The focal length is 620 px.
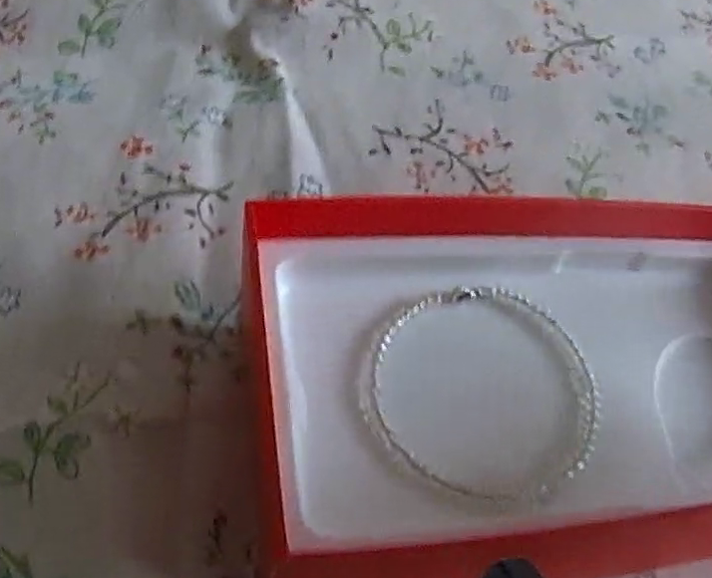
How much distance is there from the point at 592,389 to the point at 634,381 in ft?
0.050

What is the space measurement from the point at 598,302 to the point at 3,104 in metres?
0.228

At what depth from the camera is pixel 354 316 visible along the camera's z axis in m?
0.190

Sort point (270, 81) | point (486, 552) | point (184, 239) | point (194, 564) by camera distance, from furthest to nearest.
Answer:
point (270, 81)
point (184, 239)
point (194, 564)
point (486, 552)

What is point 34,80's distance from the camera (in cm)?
27.4

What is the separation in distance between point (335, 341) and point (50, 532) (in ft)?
0.292

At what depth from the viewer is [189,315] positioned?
0.219 metres

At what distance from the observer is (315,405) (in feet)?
0.571

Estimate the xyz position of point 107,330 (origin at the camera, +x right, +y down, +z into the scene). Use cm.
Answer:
(-7.4, 1.2, 21.0)

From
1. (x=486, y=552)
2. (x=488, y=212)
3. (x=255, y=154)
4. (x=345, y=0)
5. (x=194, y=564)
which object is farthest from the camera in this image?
(x=345, y=0)

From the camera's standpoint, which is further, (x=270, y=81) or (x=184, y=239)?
(x=270, y=81)

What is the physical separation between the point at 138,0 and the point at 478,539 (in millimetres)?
266

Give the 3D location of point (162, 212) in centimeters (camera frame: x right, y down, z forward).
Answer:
(-6.4, -2.6, 23.7)

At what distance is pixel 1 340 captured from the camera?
0.203m

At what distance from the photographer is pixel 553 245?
0.688ft

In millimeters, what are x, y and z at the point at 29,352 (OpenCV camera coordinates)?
(-96, 18, 202)

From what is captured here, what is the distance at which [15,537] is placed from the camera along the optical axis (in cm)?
16.7

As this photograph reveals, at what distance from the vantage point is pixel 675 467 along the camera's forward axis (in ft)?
0.603

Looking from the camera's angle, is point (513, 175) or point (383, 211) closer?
point (383, 211)

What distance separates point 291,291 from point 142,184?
0.086 m

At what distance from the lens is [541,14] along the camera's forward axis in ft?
1.092

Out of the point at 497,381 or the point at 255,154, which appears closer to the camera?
the point at 497,381

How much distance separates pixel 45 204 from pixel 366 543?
0.164 metres
